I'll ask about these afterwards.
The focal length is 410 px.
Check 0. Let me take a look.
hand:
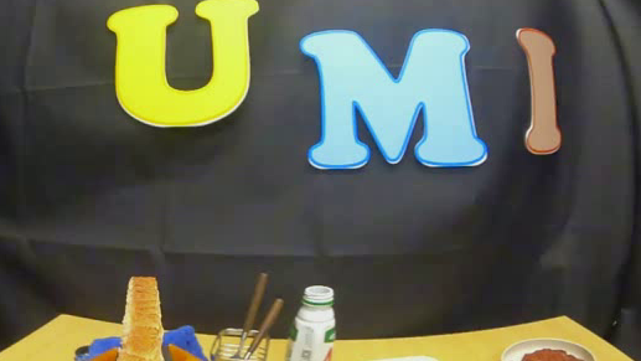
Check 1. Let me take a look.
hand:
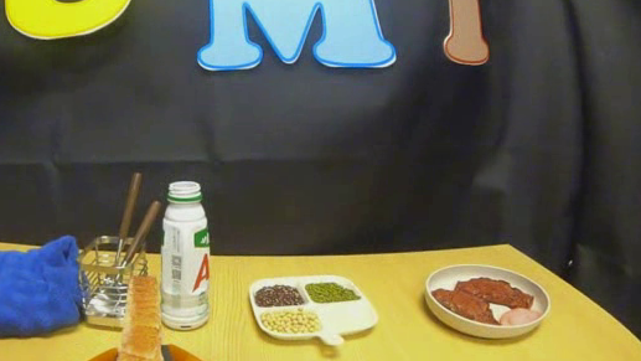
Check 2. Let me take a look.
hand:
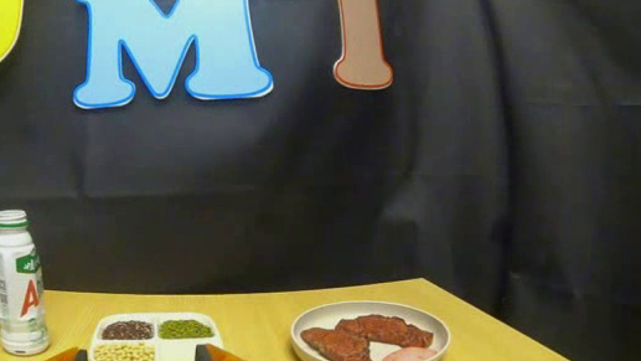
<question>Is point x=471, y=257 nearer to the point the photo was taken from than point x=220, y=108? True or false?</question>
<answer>False.</answer>
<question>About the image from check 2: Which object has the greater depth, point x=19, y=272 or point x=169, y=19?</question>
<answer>Point x=169, y=19.</answer>
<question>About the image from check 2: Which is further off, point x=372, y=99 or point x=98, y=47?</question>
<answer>Point x=372, y=99 is further.</answer>
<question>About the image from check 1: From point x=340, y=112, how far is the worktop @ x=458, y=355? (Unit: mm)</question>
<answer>Around 474 millimeters.</answer>
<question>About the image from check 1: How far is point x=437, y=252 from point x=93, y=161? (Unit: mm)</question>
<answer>Around 688 millimeters, point to point.</answer>
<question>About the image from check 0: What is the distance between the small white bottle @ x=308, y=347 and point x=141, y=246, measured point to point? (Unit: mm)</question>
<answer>Straight line: 417 millimeters.</answer>
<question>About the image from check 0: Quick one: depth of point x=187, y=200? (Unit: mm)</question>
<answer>Somewhere near 716 millimeters.</answer>
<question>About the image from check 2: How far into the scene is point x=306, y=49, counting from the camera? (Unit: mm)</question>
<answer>It's about 699 millimeters away.</answer>
